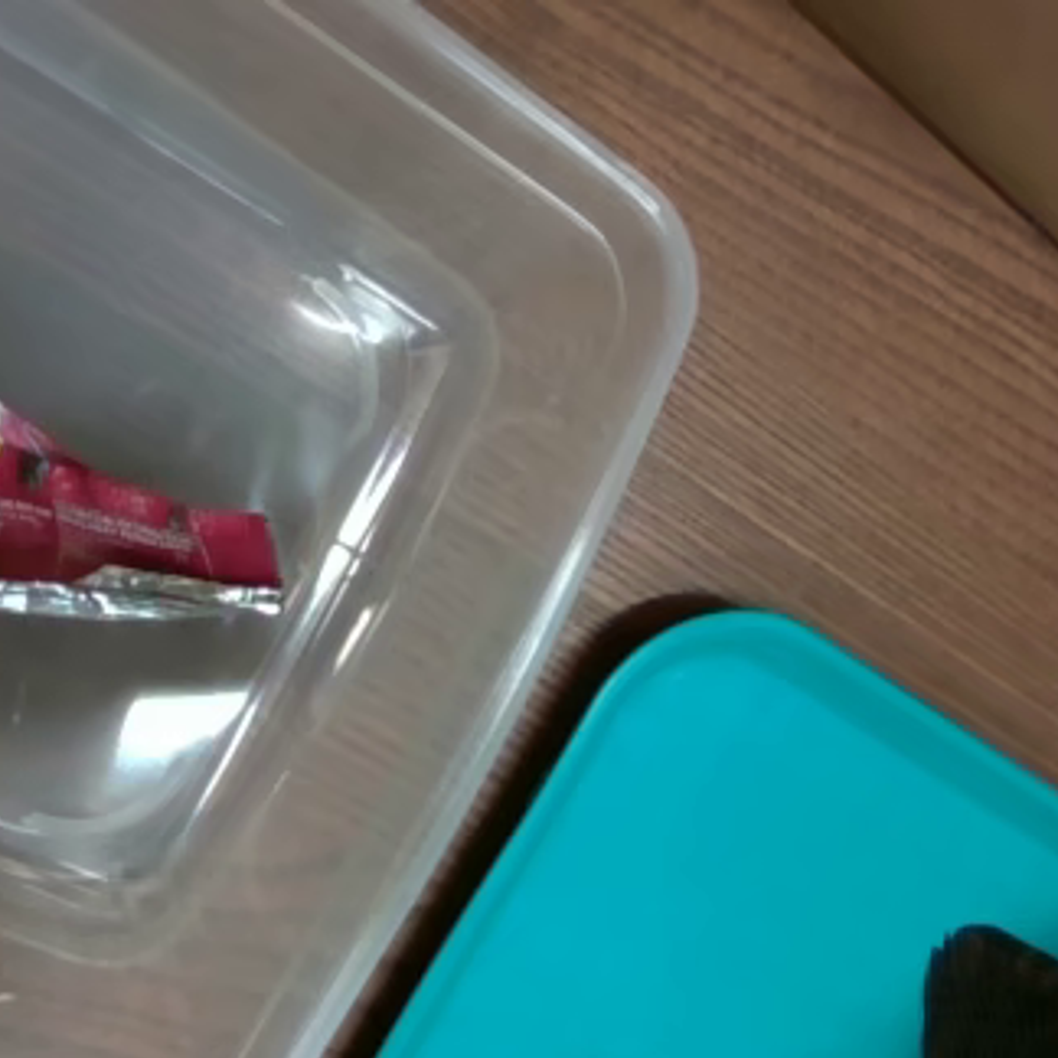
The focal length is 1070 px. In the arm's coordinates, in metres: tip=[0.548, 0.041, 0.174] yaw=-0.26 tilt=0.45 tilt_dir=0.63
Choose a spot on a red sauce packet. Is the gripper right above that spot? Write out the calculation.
Red sauce packet: at (89, 550)
Going straight down, the gripper lands at: (214, 650)
Error right in the image ≈ -0.029 m
Error up in the image ≈ 0.027 m
Image right, in the arm's axes = (cos(yaw), sin(yaw)) = (cos(-0.26), sin(-0.26)) = (0.966, -0.257)
Image up, in the arm's axes = (-sin(yaw), cos(yaw)) = (0.257, 0.966)
Move = error right * image right + error up * image up = -0.029 * (0.966, -0.257) + 0.027 * (0.257, 0.966) = (-0.021, 0.034) m
Target = tip + move = (0.548, 0.041) + (-0.021, 0.034) = (0.527, 0.075) m
Distance to move = sqrt((-0.021)^2 + 0.034^2) = 0.040 m
Lined up (within 0.02 m)? 0.040 >= 0.02, so no
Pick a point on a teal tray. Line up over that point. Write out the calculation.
Teal tray: at (664, 1013)
Going straight down, the gripper lands at: (214, 650)
Error right in the image ≈ 0.128 m
Error up in the image ≈ -0.113 m
Image right, in the arm's axes = (cos(yaw), sin(yaw)) = (cos(-0.26), sin(-0.26)) = (0.966, -0.257)
Image up, in the arm's axes = (-sin(yaw), cos(yaw)) = (0.257, 0.966)
Move = error right * image right + error up * image up = 0.128 * (0.966, -0.257) + (-0.113) * (0.257, 0.966) = (0.095, -0.142) m
Target = tip + move = (0.548, 0.041) + (0.095, -0.142) = (0.643, -0.101) m
Distance to move = sqrt(0.095^2 + (-0.142)^2) = 0.171 m
Lined up already (within 0.02 m)? 0.171 >= 0.02, so no
